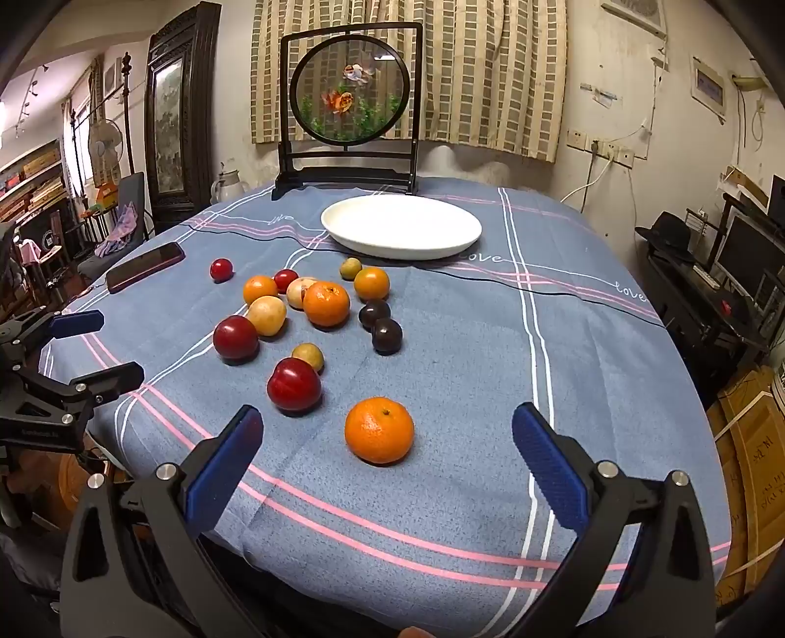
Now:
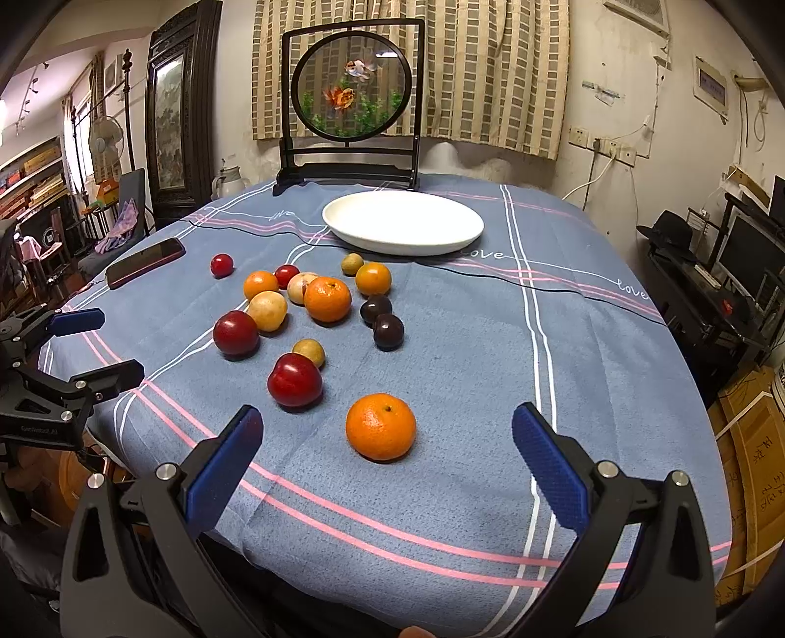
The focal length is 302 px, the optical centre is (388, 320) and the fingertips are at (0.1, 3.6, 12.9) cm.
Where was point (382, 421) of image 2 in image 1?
[380, 424]
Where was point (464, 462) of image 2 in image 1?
[462, 465]
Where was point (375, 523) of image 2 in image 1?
[373, 526]
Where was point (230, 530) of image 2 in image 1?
[231, 533]
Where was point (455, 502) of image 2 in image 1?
[453, 504]
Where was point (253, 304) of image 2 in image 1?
[253, 309]
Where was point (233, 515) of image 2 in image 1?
[234, 518]
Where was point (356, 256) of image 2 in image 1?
[355, 261]
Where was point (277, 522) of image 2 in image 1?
[277, 525]
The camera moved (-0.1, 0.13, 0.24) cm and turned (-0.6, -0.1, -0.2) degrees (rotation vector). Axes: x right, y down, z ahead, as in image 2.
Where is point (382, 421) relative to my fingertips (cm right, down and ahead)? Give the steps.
Match in image 1: (380, 424)
Lens distortion: small
Corrected for the turn = (380, 424) rotated by (0.6, 0.1, 0.2) degrees = (380, 420)
Parallax in x = 380 - 382 = -2 px, too small to triangulate
Estimated depth ~ 17.0 cm
Right of the camera ~ -0.4 cm
Down from the camera ~ 5.9 cm
From the fingertips = (right, down, depth) - fingertips = (-0.4, 5.9, 17.0) - (0.1, 3.6, 12.9) = (-0.5, 2.3, 4.1) cm
Between the fingers? no
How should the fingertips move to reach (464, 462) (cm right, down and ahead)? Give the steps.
Match in image 1: (462, 465)
Lens distortion: too large to triangulate
Estimated depth ~ 17.7 cm
Right of the camera ~ 5.0 cm
Down from the camera ~ 9.2 cm
From the fingertips = (right, down, depth) - fingertips = (5.0, 9.2, 17.7) - (0.1, 3.6, 12.9) = (4.9, 5.6, 4.8) cm
Between the fingers? no
